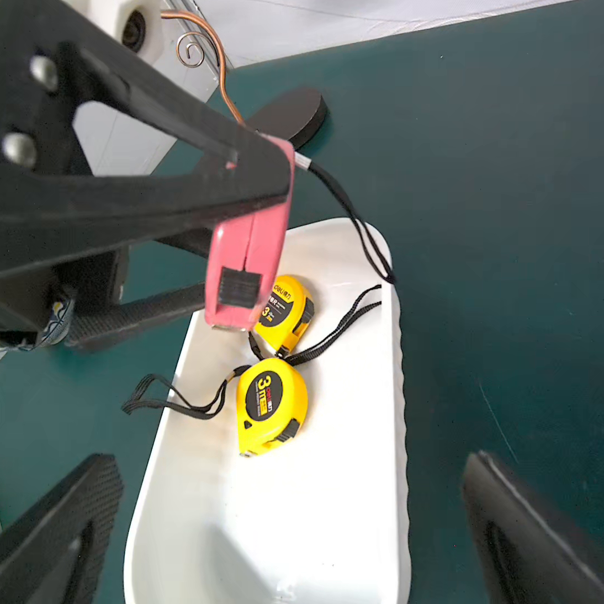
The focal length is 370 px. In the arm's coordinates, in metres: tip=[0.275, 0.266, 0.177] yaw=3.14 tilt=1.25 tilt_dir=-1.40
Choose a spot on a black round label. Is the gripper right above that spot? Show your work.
Black round label: at (265, 387)
Going straight down, the gripper lands at: (390, 546)
Error right in the picture ~ -0.086 m
Error up in the picture ~ 0.105 m
Picture right, in the arm's axes = (cos(yaw), sin(yaw)) = (cos(3.14), sin(3.14)) = (-1.000, 0.002)
Picture up, in the arm's axes = (-sin(yaw), cos(yaw)) = (-0.002, -1.000)
Move = error right * picture right + error up * picture up = -0.086 * (-1.000, 0.002) + 0.105 * (-0.002, -1.000) = (0.086, -0.105) m
New position = tip + move = (0.275, 0.266) + (0.086, -0.105) = (0.361, 0.161) m
Length of the move = sqrt(0.086**2 + (-0.105)**2) = 0.136 m
Lined up (within 0.02 m)? 0.136 >= 0.02, so no
